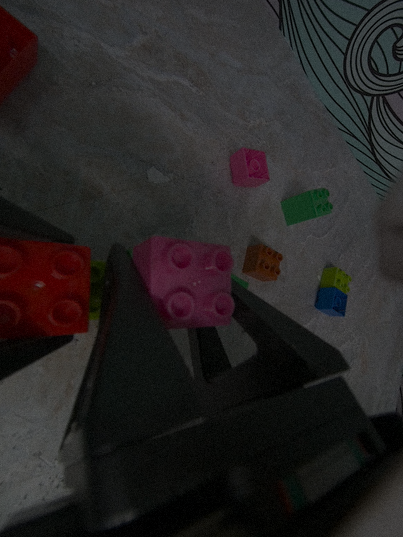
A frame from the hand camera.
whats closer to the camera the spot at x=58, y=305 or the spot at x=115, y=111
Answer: spot at x=58, y=305
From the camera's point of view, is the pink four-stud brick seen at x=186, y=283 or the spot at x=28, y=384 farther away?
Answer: spot at x=28, y=384
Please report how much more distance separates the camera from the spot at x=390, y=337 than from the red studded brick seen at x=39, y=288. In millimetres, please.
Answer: 382
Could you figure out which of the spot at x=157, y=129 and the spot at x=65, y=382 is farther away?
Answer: spot at x=157, y=129
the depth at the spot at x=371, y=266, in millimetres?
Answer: 440
